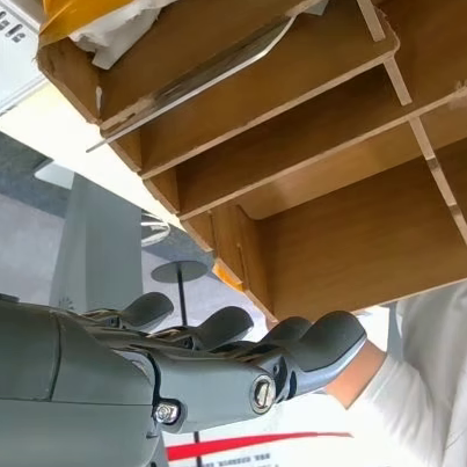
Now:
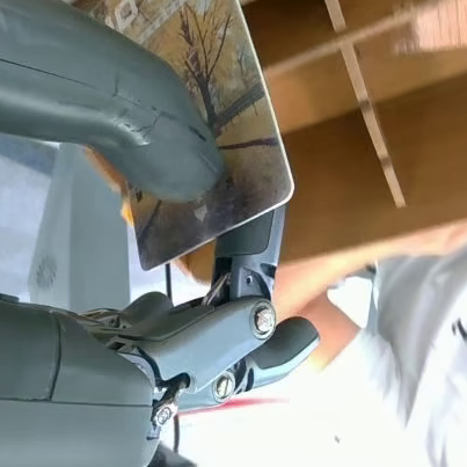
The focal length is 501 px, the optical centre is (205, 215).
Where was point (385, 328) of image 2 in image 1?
[412, 355]
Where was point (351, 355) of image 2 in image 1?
[379, 385]
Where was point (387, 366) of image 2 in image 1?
[418, 395]
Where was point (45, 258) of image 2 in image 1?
[63, 297]
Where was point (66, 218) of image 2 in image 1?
[82, 258]
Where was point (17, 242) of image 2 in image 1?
[32, 284]
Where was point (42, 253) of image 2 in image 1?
[59, 294]
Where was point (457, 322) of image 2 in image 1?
out of view
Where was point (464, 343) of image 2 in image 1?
out of view
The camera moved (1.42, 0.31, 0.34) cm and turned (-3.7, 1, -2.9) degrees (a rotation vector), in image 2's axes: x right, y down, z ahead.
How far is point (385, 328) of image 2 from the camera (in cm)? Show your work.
Match in image 1: (412, 355)
Lens distortion: small
With the camera's turn undone = (412, 355) rotated by (3.7, -1, 2.9) degrees = (392, 330)
Disparity in x = 392 - 385 = 7 px, too small to triangulate
Estimated depth ≈ 74.2 cm
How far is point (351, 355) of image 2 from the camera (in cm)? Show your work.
Match in image 1: (379, 385)
Lens distortion: small
With the camera's turn undone = (379, 385) rotated by (3.7, -1, 2.9) degrees = (358, 357)
Disparity in x = 358 - 351 = 7 px, too small to triangulate
Estimated depth ≈ 67.6 cm
